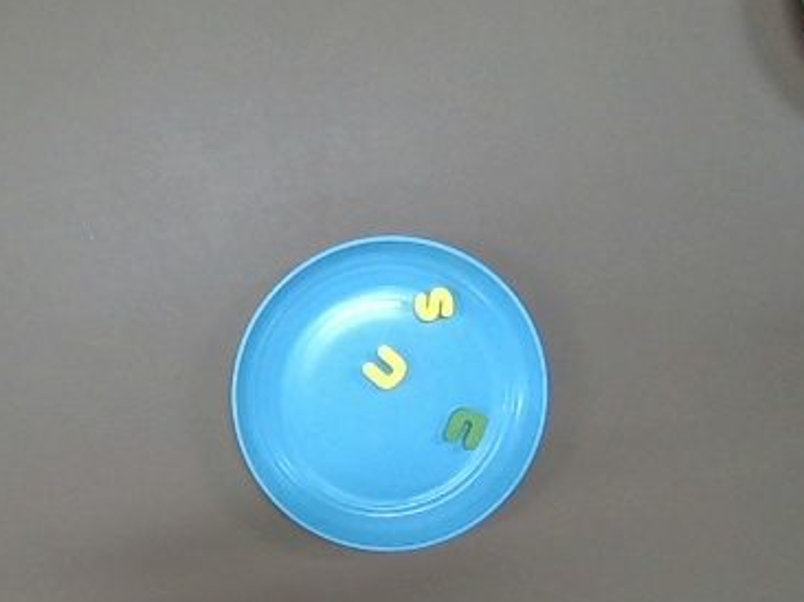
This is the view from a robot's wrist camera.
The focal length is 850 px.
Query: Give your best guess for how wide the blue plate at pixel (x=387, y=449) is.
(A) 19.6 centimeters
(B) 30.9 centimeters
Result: A
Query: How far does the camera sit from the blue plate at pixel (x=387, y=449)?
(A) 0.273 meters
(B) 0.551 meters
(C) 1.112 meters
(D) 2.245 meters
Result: B
